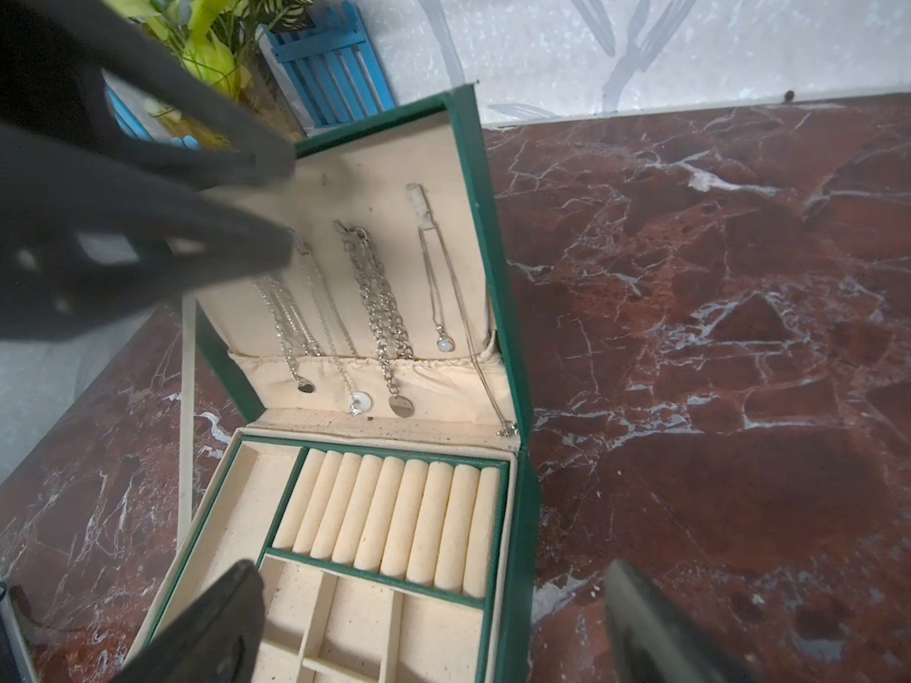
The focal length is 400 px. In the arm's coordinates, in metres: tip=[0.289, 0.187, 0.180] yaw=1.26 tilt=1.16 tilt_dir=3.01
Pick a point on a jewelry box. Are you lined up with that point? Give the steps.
Jewelry box: pixel (380, 511)
Where the gripper would land if lowered vertically: (552, 639)
Offset right in the image ~ -0.083 m
Offset up in the image ~ 0.058 m
Image right, in the arm's axes = (cos(yaw), sin(yaw)) = (cos(1.26), sin(1.26)) = (0.306, 0.952)
Image up, in the arm's axes = (-sin(yaw), cos(yaw)) = (-0.952, 0.306)
Move = offset right * image right + offset up * image up = -0.083 * (0.306, 0.952) + 0.058 * (-0.952, 0.306) = (-0.081, -0.061) m
New position = tip + move = (0.289, 0.187) + (-0.081, -0.061) = (0.208, 0.126) m
Length of the move = sqrt((-0.081)**2 + (-0.061)**2) = 0.101 m
Lined up (within 0.02 m)? 0.101 >= 0.02, so no
